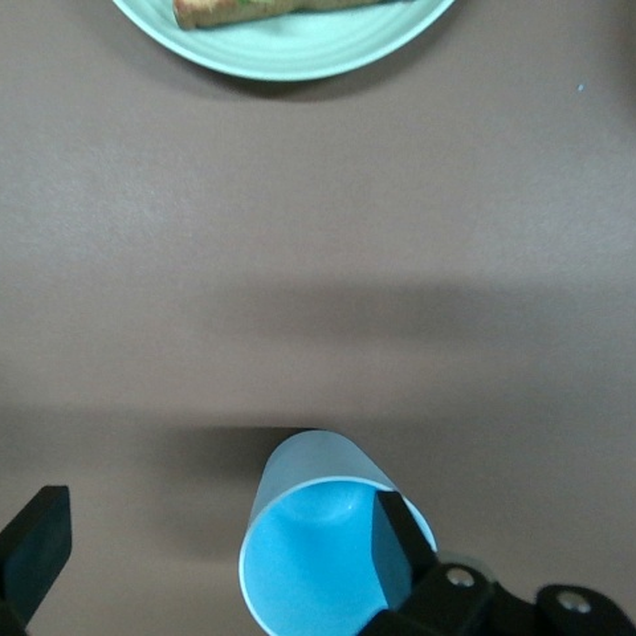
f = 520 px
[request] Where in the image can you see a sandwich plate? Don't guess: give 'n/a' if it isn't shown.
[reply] (263, 60)
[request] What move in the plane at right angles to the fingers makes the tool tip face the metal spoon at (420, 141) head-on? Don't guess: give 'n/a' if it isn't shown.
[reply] n/a
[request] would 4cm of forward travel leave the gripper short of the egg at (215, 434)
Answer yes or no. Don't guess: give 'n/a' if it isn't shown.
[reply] n/a
